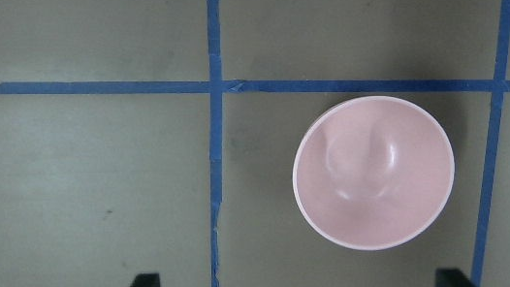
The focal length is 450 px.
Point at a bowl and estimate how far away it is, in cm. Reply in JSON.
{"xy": [372, 173], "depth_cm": 38.5}
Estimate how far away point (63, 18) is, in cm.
35.3
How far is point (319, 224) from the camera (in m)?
0.350
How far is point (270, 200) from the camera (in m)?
0.390
